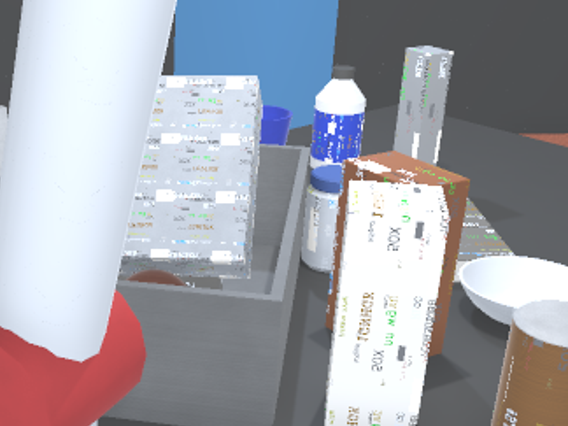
Question: How far are pixel (113, 421) and the bowl seen at (523, 284) from each other? Answer in a sentence.
Answer: The straight-line distance between pixel (113, 421) and the bowl seen at (523, 284) is 0.484 m.

Question: How far are pixel (56, 365) and pixel (92, 260) from each other? Answer in a sentence.
Answer: The straight-line distance between pixel (56, 365) and pixel (92, 260) is 0.068 m.

Question: How far are pixel (251, 318) and pixel (197, 195) from each other? Answer in a sentence.
Answer: The straight-line distance between pixel (251, 318) and pixel (197, 195) is 0.162 m.

Question: How far are pixel (314, 214) and pixel (286, 128) from each other? Answer in a sentence.
Answer: The straight-line distance between pixel (314, 214) and pixel (286, 128) is 0.324 m.

Question: I'm checking: pixel (314, 214) further than 0.5 m from the camera? Reply YES or NO.
Answer: YES

Question: The bowl seen at (523, 284) — depth? Answer in a sentence.
Answer: The image puts the bowl seen at (523, 284) at a depth of 1.046 m.

Question: Can you see whether pixel (286, 128) or pixel (113, 421) is farther from the camera? Answer in a sentence.
Answer: As for pixel (286, 128) and pixel (113, 421), the farther away is pixel (286, 128).

